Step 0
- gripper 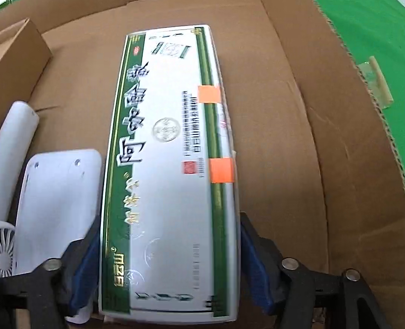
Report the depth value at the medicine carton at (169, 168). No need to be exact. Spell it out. Ten centimetres
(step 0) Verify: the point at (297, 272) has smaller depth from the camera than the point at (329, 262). Yep
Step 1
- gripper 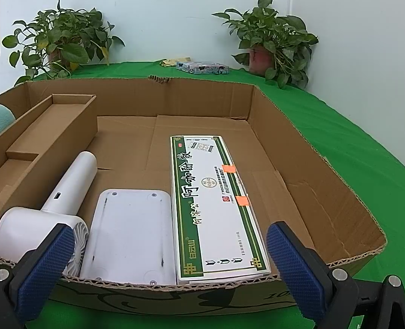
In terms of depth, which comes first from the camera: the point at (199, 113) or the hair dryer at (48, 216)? The hair dryer at (48, 216)
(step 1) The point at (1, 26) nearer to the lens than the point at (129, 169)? Nope
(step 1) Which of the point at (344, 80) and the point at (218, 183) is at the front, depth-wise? The point at (218, 183)
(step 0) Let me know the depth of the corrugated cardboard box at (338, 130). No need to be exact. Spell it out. Twelve centimetres
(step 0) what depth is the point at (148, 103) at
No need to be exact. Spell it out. Twelve centimetres
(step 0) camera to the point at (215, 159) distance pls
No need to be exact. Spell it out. Eleven centimetres
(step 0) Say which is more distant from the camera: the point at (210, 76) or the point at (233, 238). The point at (210, 76)
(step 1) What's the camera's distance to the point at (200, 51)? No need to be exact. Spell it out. One hundred eighteen centimetres
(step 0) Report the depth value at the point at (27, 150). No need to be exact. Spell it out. Seventeen centimetres
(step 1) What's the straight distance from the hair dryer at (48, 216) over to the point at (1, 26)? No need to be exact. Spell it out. One hundred seventy-one centimetres
